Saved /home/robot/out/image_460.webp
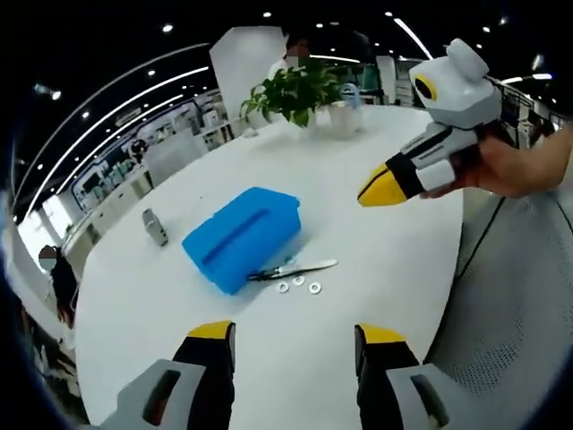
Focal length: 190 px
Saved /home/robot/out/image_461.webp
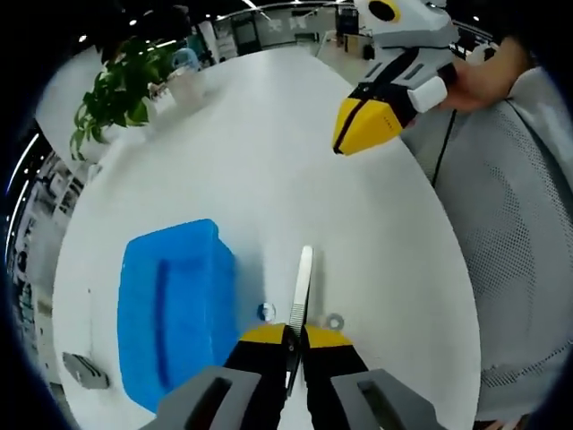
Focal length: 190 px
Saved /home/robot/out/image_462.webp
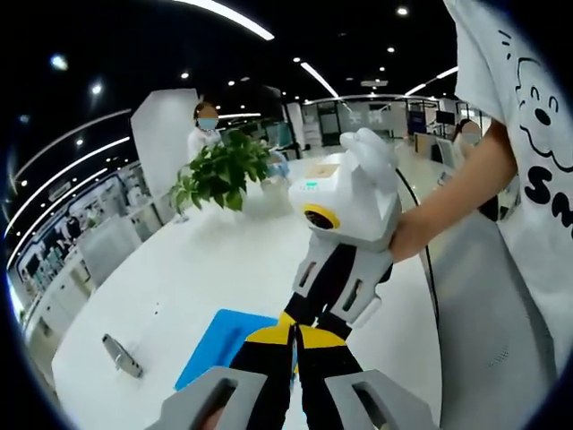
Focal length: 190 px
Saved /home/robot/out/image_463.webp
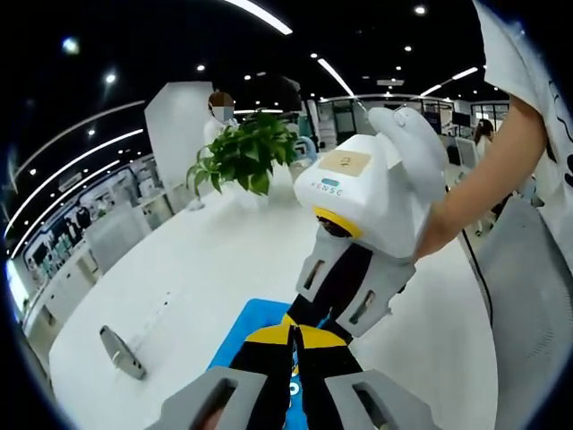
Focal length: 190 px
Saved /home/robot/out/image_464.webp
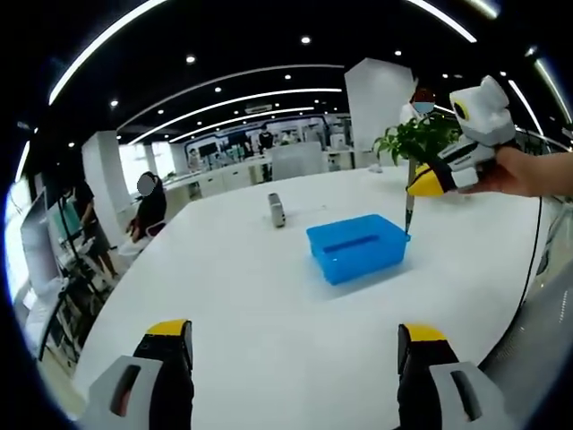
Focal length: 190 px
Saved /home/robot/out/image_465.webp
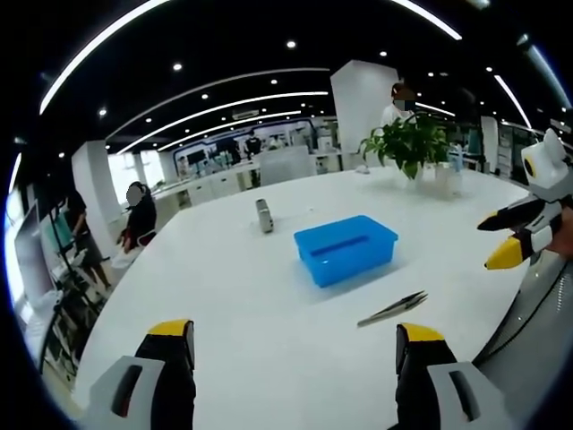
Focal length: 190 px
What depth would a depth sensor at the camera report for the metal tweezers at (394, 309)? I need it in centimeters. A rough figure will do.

The camera is 23 cm from the metal tweezers at (394, 309).

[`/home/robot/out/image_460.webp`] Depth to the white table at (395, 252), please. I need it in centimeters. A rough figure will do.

Estimated at 24 cm.

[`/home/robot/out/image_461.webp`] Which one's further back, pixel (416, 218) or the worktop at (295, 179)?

The more distant is the worktop at (295, 179).

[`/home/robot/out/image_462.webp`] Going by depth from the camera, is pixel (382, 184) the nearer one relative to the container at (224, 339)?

Yes.

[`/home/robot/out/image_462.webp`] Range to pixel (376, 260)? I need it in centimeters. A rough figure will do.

Around 14 cm.

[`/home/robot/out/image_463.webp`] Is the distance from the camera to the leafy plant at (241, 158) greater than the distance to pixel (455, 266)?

Yes.

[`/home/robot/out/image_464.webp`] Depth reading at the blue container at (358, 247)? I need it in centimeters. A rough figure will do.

It's 38 cm away.

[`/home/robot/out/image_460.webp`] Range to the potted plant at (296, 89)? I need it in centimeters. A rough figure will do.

Depth: 47 cm.

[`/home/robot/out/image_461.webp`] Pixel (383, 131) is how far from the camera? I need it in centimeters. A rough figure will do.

It's about 10 cm away.

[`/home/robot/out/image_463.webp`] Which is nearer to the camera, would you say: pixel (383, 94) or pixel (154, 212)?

Pixel (154, 212) is nearer the lens.

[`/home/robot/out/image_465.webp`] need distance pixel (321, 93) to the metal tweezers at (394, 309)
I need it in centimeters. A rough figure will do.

It's about 539 cm.

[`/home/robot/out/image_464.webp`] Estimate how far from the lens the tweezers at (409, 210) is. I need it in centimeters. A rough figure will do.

Its depth is about 23 cm.

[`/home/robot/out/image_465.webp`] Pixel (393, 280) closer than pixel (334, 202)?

Yes.

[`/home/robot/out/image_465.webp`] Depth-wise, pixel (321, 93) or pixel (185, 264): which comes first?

That's pixel (185, 264).

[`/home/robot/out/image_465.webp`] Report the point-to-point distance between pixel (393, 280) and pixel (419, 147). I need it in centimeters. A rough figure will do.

Approximately 56 cm.

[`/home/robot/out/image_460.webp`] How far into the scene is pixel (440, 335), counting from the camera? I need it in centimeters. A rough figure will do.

Roughly 15 cm from the viewpoint.

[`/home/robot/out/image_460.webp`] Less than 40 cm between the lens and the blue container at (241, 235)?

Yes.

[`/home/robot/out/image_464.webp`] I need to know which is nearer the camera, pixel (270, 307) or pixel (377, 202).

The nearer one is pixel (270, 307).

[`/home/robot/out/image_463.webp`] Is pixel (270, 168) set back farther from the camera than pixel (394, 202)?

Yes.

